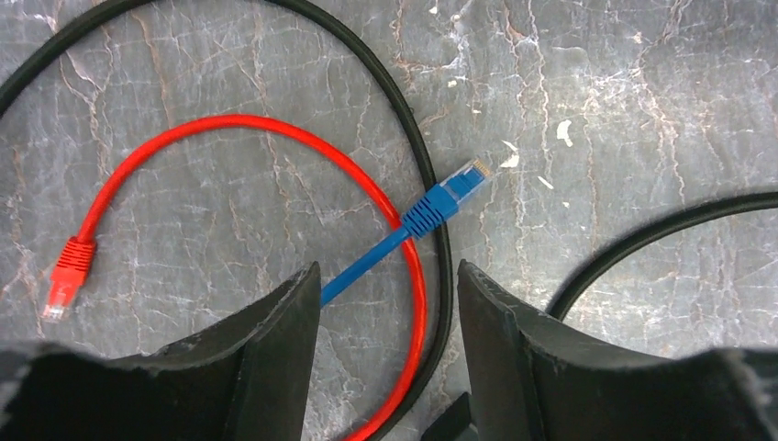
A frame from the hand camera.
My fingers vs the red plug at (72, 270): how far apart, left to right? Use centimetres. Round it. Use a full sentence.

The lateral offset of the red plug at (72, 270) from the gripper fingertips is 15 centimetres left.

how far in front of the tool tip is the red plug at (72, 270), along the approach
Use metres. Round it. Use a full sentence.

For the fingertips to be even with the red plug at (72, 270), the arm must advance 0.02 metres.

